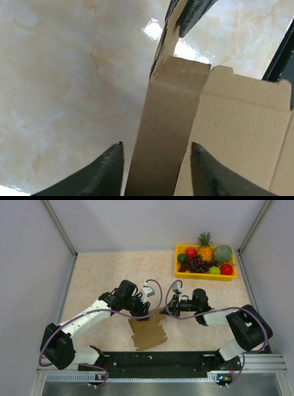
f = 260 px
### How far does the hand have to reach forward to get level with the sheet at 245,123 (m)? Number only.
0.046

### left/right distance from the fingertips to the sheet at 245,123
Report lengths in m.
0.069 to the right

